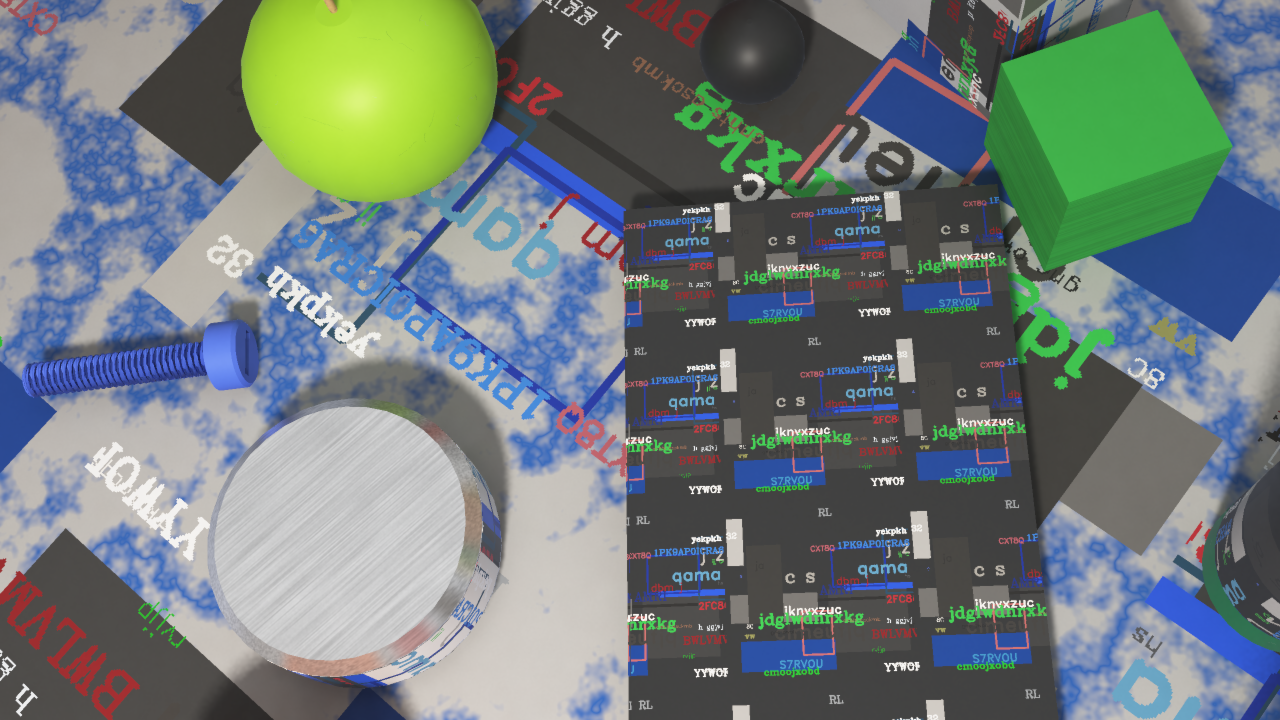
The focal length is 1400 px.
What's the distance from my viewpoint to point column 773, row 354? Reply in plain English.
In camera coordinates, point column 773, row 354 has a depth of 17.3 in.
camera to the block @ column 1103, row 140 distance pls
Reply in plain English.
In camera coordinates, the block @ column 1103, row 140 has a depth of 16.3 in.
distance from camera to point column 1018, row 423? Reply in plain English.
From the viewpoint of this photo, point column 1018, row 423 is 16.6 in away.
